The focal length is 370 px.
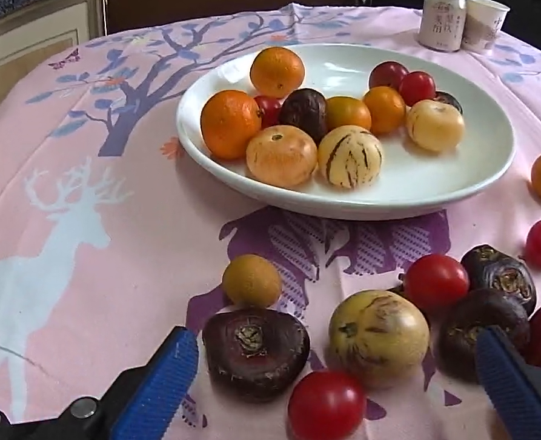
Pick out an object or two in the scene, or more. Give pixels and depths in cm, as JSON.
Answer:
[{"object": "plate", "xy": [493, 148], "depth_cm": 23.1}]

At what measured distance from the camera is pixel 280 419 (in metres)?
0.138

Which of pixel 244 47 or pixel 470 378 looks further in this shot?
pixel 244 47

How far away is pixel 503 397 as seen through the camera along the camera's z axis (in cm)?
7.8

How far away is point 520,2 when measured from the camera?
3.274 feet

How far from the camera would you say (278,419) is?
138 millimetres

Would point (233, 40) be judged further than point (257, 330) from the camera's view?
Yes

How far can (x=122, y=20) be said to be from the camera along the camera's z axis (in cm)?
101.9

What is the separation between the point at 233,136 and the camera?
0.229 m

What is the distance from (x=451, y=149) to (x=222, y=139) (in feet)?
0.550

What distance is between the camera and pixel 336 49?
1.161 feet

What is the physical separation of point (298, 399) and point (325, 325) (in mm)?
51

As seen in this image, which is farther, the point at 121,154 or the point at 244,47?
the point at 244,47

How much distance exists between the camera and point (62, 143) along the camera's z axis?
30.6 centimetres

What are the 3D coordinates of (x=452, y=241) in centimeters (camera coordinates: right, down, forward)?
(10.7, 1.2, 20.2)

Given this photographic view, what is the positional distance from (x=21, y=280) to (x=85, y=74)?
361 mm

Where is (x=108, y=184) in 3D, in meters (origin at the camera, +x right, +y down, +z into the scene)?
(-0.121, -0.026, 0.257)

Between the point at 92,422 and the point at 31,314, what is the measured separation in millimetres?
142
